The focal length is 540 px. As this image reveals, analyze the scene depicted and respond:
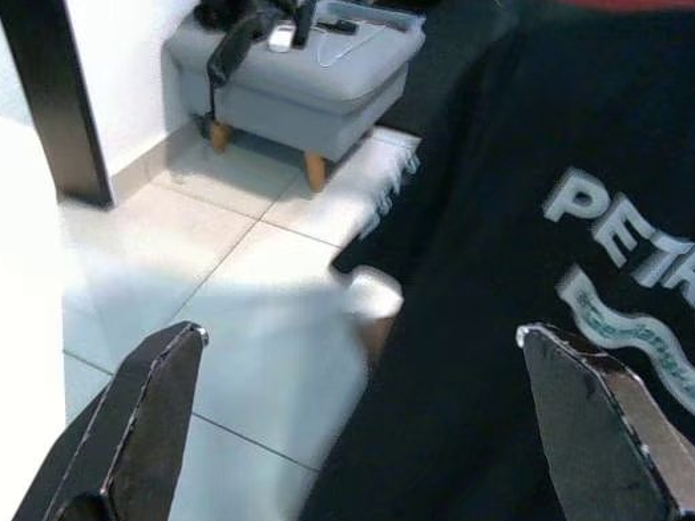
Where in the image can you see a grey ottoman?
(293,68)

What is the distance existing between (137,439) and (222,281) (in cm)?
111.4

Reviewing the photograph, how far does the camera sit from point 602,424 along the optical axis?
82 mm

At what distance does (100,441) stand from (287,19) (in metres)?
1.367

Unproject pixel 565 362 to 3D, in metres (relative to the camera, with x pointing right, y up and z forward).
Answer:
(0.039, -0.018, 0.097)

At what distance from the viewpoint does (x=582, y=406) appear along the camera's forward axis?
89 mm

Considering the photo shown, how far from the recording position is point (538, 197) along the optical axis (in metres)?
0.348

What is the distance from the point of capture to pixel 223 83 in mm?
1234

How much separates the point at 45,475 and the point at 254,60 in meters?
1.264

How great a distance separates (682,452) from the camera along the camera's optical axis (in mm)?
71

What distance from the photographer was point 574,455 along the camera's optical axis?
8.9 cm

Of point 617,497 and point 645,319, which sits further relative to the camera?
point 645,319

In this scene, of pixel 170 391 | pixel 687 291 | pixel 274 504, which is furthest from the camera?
pixel 274 504

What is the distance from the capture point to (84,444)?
7.1 cm

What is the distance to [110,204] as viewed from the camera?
128.3 centimetres

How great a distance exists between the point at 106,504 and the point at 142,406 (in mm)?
15

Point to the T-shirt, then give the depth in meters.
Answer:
(586, 261), 0.338 meters

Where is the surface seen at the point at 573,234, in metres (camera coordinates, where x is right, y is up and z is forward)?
(0.140, 0.016, 0.340)

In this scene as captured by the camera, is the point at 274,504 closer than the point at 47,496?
No
